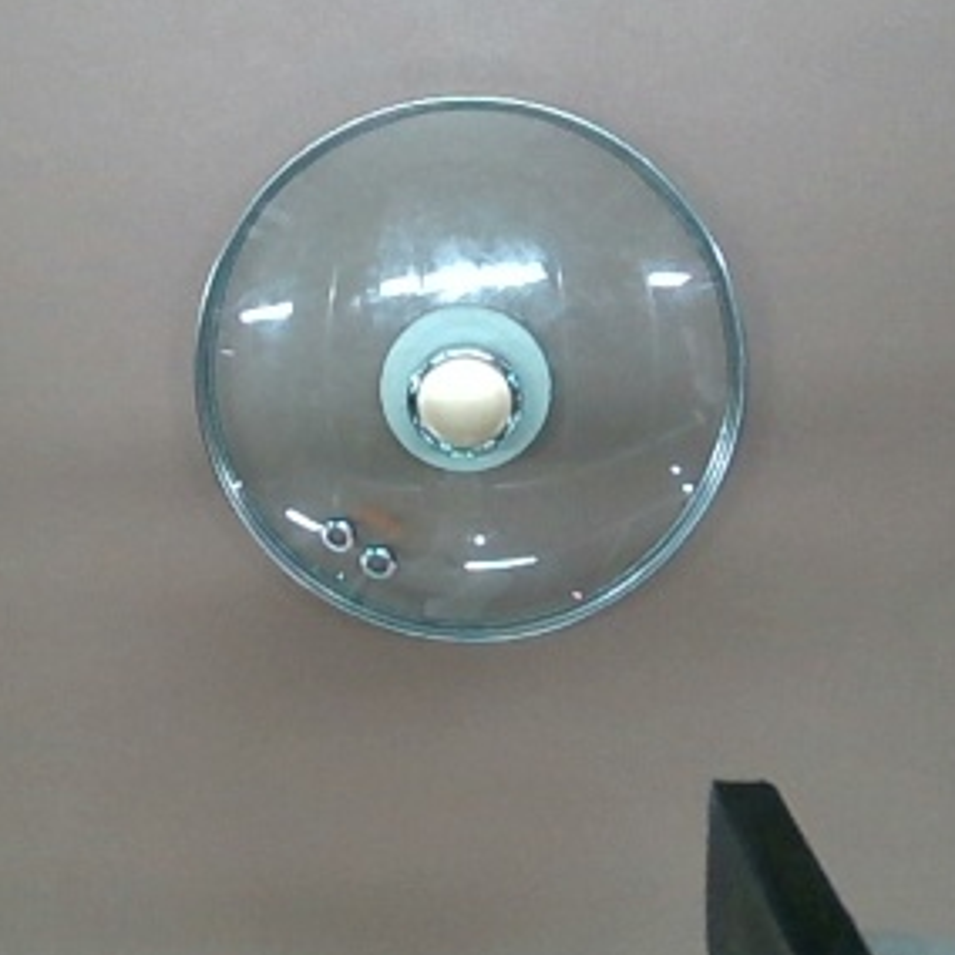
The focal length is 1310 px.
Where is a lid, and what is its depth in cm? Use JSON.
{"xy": [469, 364], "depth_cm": 55.5}
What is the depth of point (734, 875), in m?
0.135
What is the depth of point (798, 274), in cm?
56.7
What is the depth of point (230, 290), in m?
0.574
